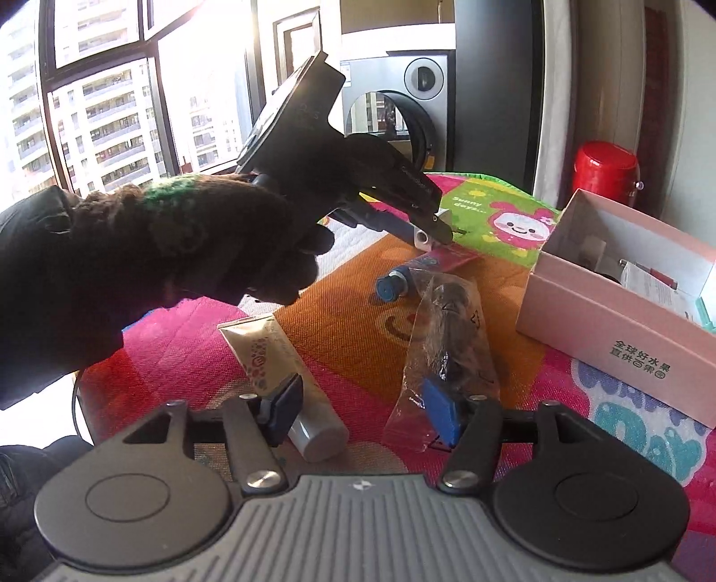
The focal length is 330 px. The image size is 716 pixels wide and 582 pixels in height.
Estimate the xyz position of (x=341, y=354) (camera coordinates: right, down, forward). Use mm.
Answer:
(-14, 35, 223)

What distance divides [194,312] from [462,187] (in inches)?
15.74

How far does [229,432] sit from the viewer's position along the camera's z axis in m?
0.07

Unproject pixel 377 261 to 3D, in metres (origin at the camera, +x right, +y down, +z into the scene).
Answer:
(0.013, -0.039, 0.314)

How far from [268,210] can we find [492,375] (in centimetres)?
16.5

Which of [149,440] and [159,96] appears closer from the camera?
[149,440]

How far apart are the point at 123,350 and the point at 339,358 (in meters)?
0.18

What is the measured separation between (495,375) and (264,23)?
7.740ft

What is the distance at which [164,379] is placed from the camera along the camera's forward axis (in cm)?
20.2

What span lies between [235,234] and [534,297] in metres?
0.19

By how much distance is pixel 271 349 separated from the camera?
7.81 inches

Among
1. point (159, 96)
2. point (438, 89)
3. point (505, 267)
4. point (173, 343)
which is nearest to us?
point (173, 343)

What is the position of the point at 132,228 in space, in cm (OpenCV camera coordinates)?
(-12.4, -4.0, 14.5)

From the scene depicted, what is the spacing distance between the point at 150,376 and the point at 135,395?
19mm

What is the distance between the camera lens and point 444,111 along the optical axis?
113.5 cm

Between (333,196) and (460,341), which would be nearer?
(460,341)

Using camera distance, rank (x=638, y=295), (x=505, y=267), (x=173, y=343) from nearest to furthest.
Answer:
(x=638, y=295), (x=173, y=343), (x=505, y=267)

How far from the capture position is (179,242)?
0.16m

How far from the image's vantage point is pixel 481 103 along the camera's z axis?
3.381ft

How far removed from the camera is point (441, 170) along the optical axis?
1296mm

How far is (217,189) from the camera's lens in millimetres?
163

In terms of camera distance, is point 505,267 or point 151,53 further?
point 151,53

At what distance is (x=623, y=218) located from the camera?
0.27 metres
